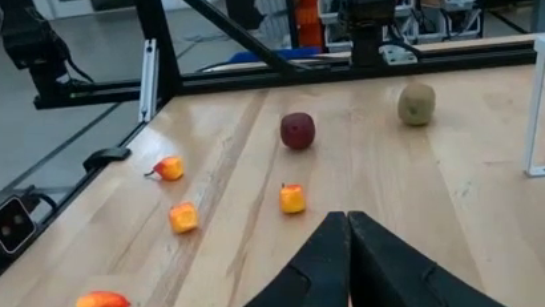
Input: Suppose the photo fades out column by column, beginning on the left. Is the brown-green oval fruit at pixel (416, 101) gone before the middle of the picture? Answer in JSON.
Output: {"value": "no"}
Input: If a scanner read the photo column by column starting from the left, which would it reach first: the brown-green oval fruit at pixel (416, 101) or the dark red ball? Answer in JSON.
Output: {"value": "the dark red ball"}
Input: Which appears later when sweeping across the photo from right to left, the elongated red-yellow fruit at pixel (97, 305) or the dark red ball? Answer in JSON.
Output: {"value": "the elongated red-yellow fruit"}
Input: Suppose a cable pulls the dark red ball and the elongated red-yellow fruit at pixel (97, 305) toward the lens at the same speed. Does the dark red ball arrive first? Answer in JSON.
Output: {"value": "no"}
Input: If the robot kept only the right half of the image, would the elongated red-yellow fruit at pixel (97, 305) still be visible? Answer in JSON.
Output: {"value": "no"}
